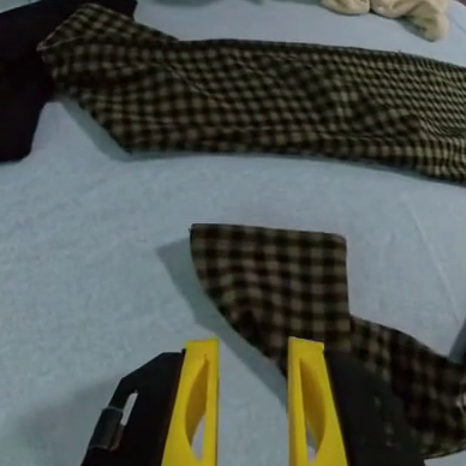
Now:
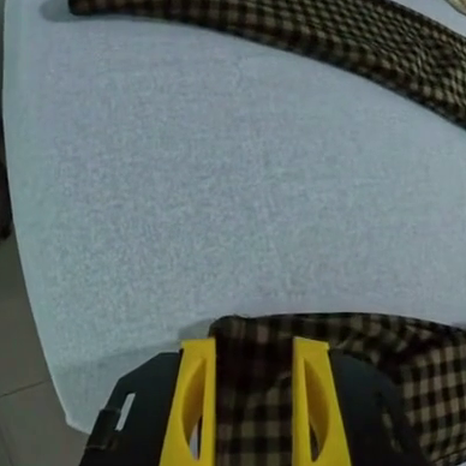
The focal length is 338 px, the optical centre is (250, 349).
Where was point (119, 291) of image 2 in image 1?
[27, 450]
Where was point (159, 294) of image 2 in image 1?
[54, 448]
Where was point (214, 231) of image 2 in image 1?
[82, 385]
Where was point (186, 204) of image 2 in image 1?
[57, 368]
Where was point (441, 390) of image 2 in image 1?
out of view
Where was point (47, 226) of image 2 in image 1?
out of view
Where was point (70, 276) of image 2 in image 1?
out of view
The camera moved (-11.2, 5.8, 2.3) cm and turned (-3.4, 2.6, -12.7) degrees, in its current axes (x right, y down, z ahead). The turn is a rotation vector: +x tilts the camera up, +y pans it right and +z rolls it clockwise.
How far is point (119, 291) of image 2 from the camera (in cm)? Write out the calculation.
In image 1: (27, 450)
Lens distortion: too large to triangulate
Estimated depth ≈ 18.9 cm
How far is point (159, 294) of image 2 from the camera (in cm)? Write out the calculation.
In image 1: (54, 448)
Lens distortion: too large to triangulate
Estimated depth ≈ 19.3 cm
